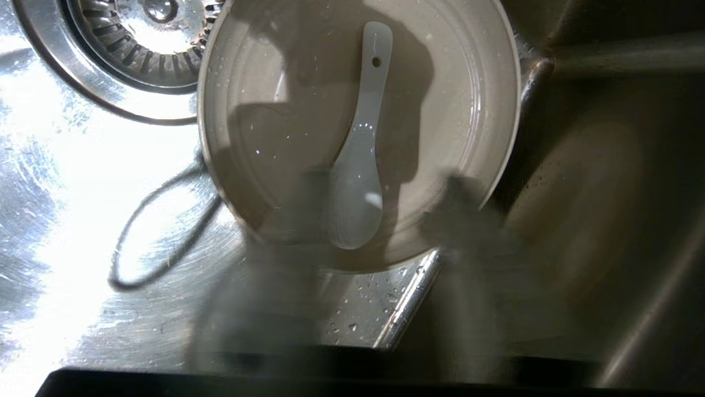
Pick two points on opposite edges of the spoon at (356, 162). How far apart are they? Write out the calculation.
True size ≈ 14.1 cm
Edges: (351, 249), (366, 23)
Size in pixels = √((366 − 351)² + (249 − 23)²) = 226 px
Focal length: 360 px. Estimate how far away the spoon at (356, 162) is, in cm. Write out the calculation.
Depth = focal length × true size ÷ size in pixels = 360 × 14.1 ÷ 226 = 22.5 cm
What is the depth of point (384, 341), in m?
0.288
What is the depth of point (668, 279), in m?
0.177
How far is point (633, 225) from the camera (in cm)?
19.8
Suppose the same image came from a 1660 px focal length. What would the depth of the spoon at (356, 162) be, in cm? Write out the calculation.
Depth = focal length × true size ÷ size in pixels = 1660 × 14.1 ÷ 226 = 103.6 cm
